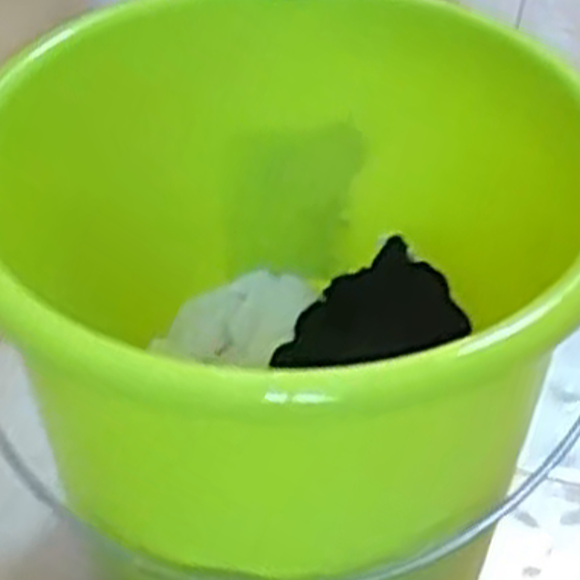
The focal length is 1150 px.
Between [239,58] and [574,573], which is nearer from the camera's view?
[239,58]

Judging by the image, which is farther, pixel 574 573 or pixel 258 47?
pixel 574 573

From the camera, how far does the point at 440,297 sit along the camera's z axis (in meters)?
0.72

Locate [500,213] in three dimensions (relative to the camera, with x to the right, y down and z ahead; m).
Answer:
(0.121, -0.044, 0.662)

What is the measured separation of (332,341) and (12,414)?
0.755 ft

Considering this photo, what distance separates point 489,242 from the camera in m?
0.68

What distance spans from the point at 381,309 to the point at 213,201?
0.411 feet

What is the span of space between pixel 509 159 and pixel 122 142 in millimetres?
233

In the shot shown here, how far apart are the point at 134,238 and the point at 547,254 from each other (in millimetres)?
259

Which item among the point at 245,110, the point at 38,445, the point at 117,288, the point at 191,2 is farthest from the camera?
the point at 117,288

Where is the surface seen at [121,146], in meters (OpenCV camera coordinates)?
(-0.102, -0.087, 0.698)

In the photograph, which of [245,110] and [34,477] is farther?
[245,110]

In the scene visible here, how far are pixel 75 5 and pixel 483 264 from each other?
0.34 meters

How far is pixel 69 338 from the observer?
44.1 cm

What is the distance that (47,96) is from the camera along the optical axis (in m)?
0.67

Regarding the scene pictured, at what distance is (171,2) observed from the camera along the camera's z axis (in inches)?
24.47

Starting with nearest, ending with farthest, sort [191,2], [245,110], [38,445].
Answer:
[38,445]
[191,2]
[245,110]

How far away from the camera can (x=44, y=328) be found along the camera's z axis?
445 mm

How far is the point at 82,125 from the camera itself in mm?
683

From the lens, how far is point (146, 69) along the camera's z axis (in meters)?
0.66

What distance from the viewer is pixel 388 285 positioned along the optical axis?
72.6 cm

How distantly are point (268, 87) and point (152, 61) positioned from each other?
0.07 metres

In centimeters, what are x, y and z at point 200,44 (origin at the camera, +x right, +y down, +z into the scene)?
(-5.1, -13.8, 64.3)
